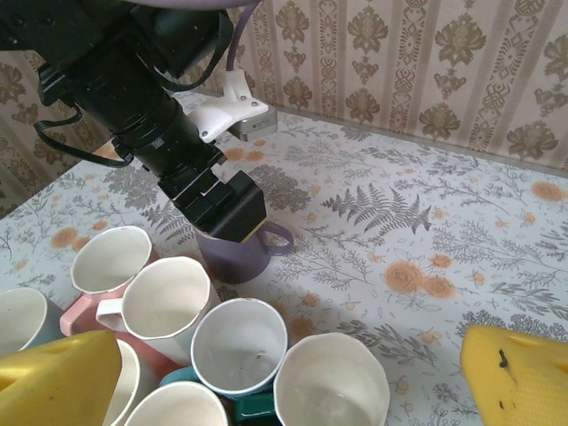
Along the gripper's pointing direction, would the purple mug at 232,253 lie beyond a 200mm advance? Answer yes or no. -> Yes.
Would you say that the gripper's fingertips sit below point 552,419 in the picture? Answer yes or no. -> No.
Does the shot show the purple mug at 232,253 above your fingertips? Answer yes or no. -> Yes.
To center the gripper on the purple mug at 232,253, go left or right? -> left
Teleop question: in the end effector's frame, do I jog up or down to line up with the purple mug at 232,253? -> Down.
